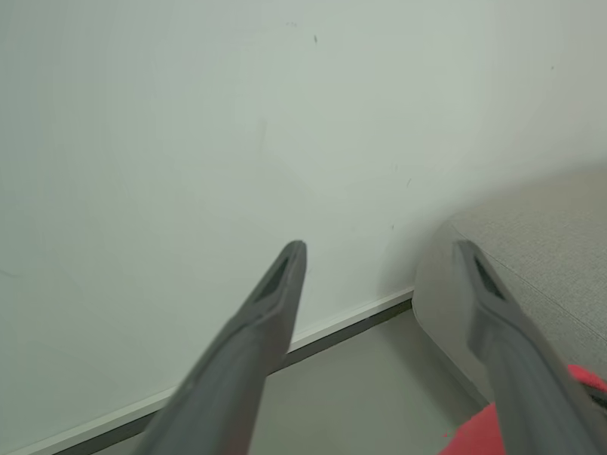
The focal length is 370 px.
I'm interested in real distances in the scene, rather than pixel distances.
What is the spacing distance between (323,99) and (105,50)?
0.836 feet

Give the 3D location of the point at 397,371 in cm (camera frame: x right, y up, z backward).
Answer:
(18.3, -28.2, -71.0)

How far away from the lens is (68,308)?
51.4 centimetres

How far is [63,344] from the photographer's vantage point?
53.5 centimetres

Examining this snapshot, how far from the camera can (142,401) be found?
0.638 metres

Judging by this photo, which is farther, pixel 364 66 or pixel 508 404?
pixel 364 66

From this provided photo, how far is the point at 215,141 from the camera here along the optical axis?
488 mm

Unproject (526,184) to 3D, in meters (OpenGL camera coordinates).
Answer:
(0.543, 0.106, -0.822)

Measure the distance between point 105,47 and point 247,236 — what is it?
28.7cm

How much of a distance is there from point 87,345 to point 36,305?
90 mm

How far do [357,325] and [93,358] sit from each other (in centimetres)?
46.1

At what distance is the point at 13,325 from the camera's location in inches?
19.47

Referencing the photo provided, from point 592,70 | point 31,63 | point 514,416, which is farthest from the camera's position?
point 592,70

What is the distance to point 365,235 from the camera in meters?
0.677

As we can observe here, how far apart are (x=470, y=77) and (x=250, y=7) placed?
0.395m

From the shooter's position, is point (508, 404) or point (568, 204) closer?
point (508, 404)

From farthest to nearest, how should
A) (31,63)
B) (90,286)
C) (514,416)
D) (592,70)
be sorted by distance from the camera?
(592,70), (90,286), (31,63), (514,416)

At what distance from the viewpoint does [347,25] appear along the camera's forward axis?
18.87 inches

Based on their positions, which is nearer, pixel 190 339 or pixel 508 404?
pixel 508 404

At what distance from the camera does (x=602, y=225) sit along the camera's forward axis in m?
0.497

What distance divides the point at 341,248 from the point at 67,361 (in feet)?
1.385

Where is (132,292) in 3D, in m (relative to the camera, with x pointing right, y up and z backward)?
(-0.224, -0.087, -0.540)

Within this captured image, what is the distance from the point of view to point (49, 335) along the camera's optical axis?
1.707 feet
